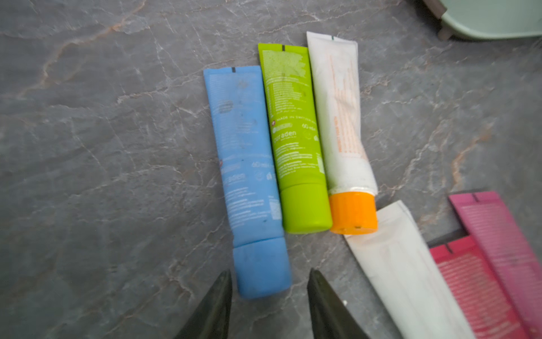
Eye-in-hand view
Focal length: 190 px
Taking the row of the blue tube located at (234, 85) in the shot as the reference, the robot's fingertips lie below it.
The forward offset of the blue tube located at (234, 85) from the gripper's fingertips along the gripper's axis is 0.091 meters.
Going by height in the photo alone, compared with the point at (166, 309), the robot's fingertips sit higher.
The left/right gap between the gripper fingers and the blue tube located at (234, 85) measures 0.026 meters left.
